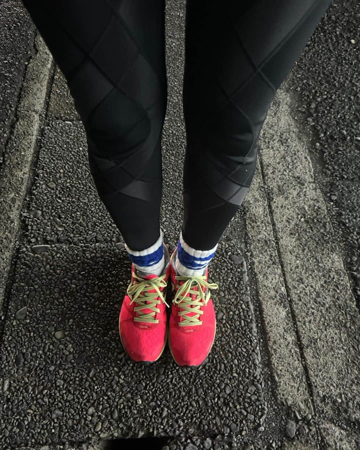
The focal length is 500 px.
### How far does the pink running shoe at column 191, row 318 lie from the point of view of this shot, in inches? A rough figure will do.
That's 38 in.

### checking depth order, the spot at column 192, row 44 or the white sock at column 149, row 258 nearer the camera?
The spot at column 192, row 44, it seems.

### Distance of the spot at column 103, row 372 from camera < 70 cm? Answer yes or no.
no

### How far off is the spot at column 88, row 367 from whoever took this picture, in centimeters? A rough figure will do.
The spot at column 88, row 367 sits about 98 cm away.

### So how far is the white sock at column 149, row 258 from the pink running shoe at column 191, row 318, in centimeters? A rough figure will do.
roughly 14 cm

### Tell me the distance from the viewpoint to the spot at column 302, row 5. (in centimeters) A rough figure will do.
Its depth is about 64 cm.

